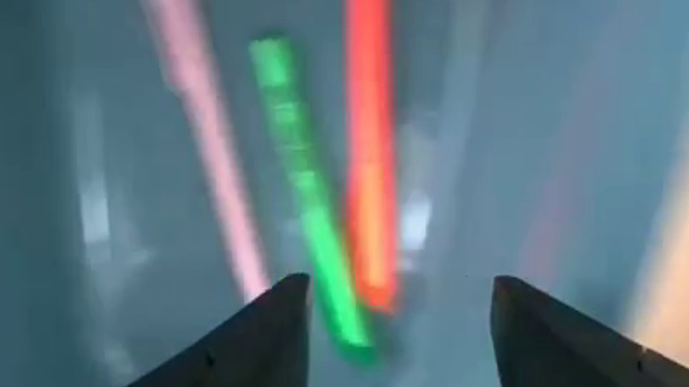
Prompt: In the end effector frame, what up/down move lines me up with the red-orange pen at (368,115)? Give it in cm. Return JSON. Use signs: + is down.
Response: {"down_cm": -1.4}

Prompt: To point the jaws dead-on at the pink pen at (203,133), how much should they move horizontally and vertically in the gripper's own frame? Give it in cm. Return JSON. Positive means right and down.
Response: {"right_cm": -7.1, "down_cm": -0.7}

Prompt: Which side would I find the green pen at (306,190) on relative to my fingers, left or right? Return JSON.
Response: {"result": "left"}

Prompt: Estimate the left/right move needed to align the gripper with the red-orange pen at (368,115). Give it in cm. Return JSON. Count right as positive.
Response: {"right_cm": -0.7}

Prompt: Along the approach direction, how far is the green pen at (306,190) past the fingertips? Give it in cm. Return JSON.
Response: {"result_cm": 11.4}

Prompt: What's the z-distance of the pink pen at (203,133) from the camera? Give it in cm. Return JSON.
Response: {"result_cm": 21.7}

